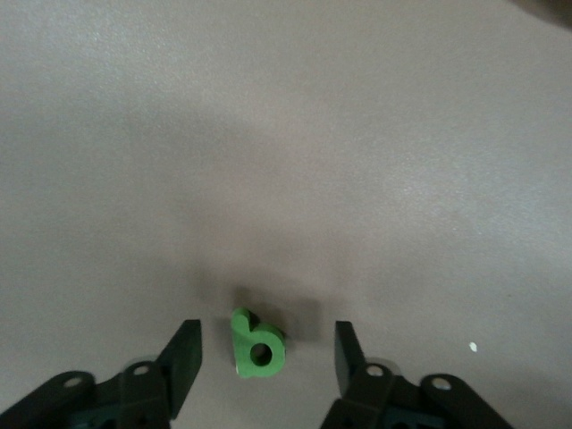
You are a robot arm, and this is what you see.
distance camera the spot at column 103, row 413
It's 4.0 inches away.

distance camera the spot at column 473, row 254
It's 6.4 inches away.

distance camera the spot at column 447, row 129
It's 6.0 inches away.

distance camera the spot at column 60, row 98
It's 5.9 inches away.

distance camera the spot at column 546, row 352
It's 6.7 inches away.

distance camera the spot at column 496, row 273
It's 6.4 inches away.

